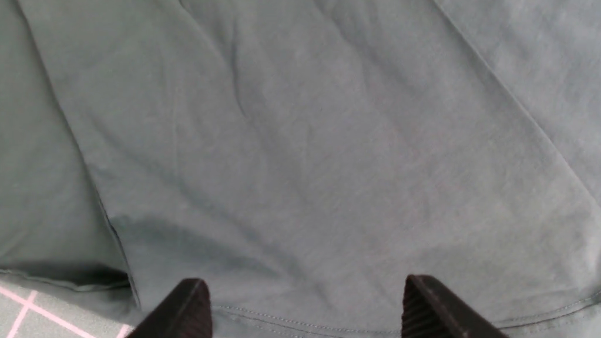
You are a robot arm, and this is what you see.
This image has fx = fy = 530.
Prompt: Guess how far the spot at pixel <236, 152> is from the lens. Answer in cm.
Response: Close to 26 cm.

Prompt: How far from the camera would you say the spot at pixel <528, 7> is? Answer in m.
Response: Roughly 0.26 m.

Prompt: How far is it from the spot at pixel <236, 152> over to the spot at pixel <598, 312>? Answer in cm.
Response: Just about 19 cm.

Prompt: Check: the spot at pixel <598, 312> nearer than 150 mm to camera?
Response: No.

